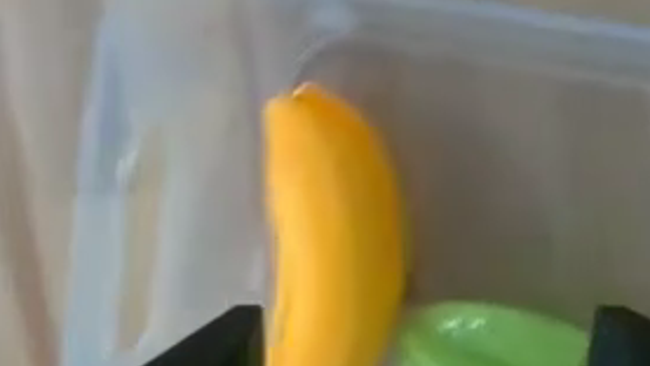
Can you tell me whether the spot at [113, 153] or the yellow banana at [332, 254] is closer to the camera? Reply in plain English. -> The yellow banana at [332, 254] is the nearer one.
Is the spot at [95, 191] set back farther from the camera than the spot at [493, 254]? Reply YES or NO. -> YES
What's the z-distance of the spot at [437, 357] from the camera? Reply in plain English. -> Somewhere near 7.5in.
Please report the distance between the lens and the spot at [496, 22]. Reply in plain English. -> That's 8.2in.
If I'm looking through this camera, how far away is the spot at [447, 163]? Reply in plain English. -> 8.5in or so.
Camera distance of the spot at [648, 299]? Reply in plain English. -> It's about 7.9in away.
